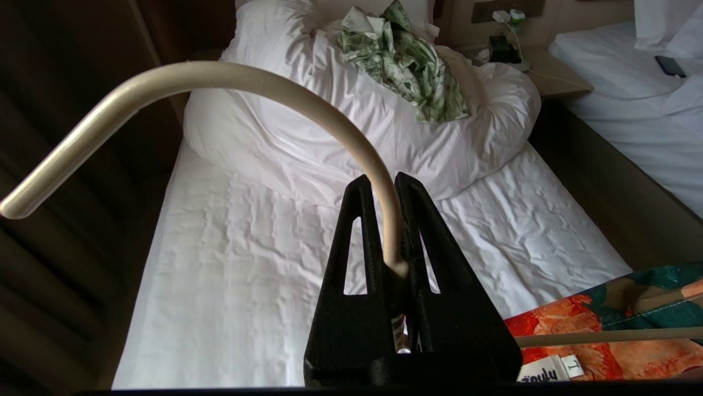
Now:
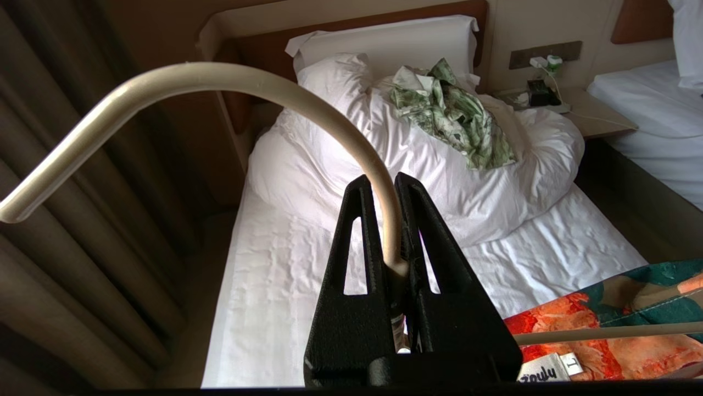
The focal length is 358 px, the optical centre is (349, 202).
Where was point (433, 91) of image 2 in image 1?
[383, 34]
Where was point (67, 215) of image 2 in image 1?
out of view
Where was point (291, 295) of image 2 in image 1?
[226, 257]
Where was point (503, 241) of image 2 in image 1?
[453, 199]
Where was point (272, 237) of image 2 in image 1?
[208, 196]
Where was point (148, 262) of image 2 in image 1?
[77, 225]
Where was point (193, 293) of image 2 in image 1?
[133, 259]
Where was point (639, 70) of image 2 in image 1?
[598, 30]
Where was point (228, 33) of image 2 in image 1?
out of view
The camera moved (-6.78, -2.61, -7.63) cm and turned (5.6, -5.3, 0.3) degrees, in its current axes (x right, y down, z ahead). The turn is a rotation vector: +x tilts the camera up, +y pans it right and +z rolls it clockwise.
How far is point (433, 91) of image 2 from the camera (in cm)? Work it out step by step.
In image 1: (383, 34)
Lens distortion: small
With the camera's turn undone = (383, 34) rotated by (-5.6, 5.3, -0.3) degrees = (414, 73)
Parallax in x = 414 - 433 = -19 px
Pixels from centre = 414 - 349 = 65 px
Depth = (focal length * move right - pixels from centre * move ahead) / parallax = (358 * (-6.78) - 65 * (-7.63)) / (-19) = (-2427.24 - (-495.95)) / (-19) = -1931.29 / (-19) = 101.6 cm
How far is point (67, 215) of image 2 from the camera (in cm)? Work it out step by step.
In image 1: out of view, so can't triangulate
Depth by eye ~ 129.7 cm
